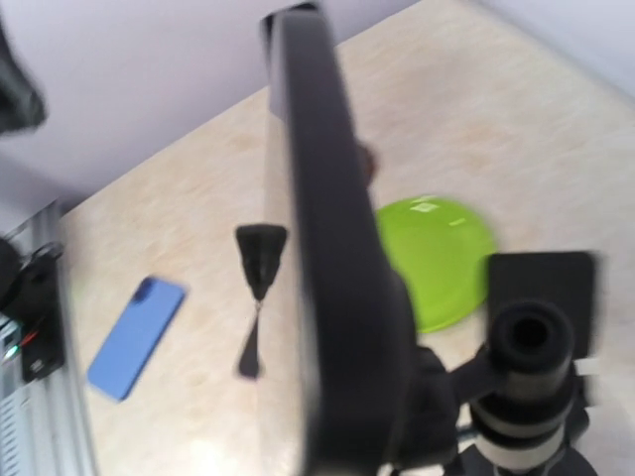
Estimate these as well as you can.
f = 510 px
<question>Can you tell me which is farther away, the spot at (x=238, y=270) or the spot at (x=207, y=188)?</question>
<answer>the spot at (x=207, y=188)</answer>
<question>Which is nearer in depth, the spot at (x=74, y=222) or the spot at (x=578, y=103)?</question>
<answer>the spot at (x=578, y=103)</answer>
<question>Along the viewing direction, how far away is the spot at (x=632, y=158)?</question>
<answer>47.5 cm</answer>
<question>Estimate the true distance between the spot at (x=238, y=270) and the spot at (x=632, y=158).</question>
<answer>44.5 cm</answer>
